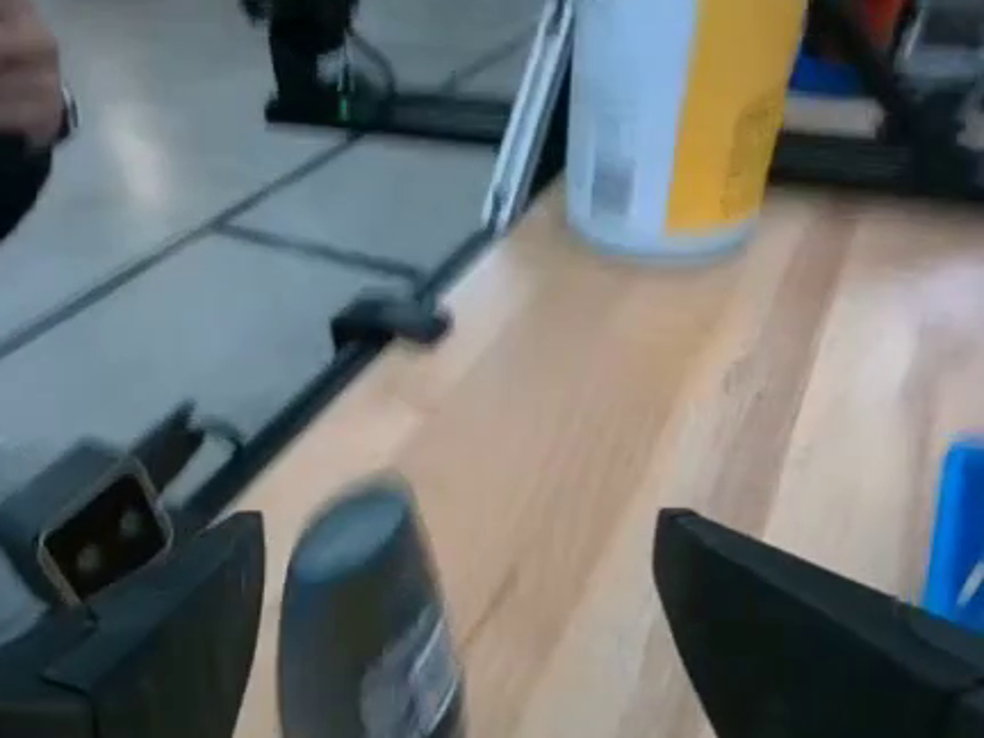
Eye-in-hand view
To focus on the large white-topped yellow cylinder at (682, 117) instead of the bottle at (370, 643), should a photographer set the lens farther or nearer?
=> Farther
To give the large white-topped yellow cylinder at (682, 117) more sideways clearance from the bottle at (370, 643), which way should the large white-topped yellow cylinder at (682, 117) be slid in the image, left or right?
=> Right
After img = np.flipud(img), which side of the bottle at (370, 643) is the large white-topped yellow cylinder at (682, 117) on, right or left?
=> Right
